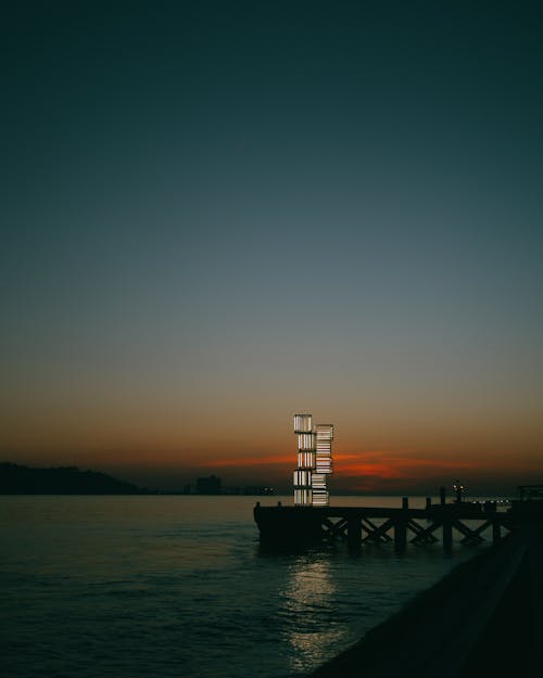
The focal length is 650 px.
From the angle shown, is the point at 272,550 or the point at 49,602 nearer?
the point at 49,602

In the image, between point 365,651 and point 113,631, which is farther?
point 113,631

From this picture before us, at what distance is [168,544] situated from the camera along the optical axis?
74375 mm

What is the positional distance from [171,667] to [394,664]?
31.5 feet

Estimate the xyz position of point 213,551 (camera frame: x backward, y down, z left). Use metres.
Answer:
(-64.81, 21.21, 5.79)

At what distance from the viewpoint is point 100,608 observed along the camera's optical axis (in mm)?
31531

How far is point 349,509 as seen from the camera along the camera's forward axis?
62.1 meters

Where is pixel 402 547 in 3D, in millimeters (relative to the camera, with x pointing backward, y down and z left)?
(-61344, 19668, -12343)

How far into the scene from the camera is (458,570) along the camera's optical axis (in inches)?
1639

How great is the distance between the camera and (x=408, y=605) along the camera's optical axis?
94.0ft

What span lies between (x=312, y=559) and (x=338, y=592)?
17.9 meters

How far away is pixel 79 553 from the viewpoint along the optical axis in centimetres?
6044

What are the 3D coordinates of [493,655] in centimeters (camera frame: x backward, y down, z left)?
(-653, 318, -223)

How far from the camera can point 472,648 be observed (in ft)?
18.8

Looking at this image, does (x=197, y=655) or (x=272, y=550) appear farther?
(x=272, y=550)

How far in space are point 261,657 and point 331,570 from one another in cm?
2599

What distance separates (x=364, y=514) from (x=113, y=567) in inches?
964

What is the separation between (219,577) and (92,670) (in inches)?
955

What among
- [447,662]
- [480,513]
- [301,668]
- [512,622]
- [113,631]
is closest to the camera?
[447,662]

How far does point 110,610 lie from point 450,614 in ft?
61.4

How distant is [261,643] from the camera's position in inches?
933

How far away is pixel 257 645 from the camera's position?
76.6ft

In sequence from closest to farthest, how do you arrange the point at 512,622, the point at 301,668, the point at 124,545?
1. the point at 512,622
2. the point at 301,668
3. the point at 124,545
